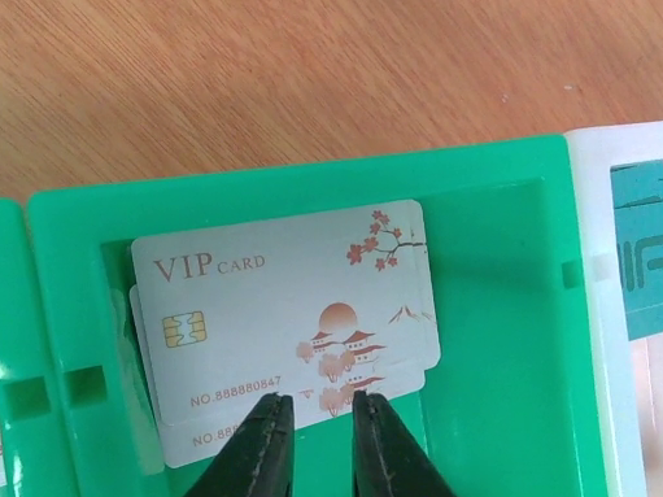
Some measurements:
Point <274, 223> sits 15.2 cm from the camera.
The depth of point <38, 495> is 8.7 cm.
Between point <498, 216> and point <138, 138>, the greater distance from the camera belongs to point <138, 138>.
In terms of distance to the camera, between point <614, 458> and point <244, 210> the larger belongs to point <614, 458>.
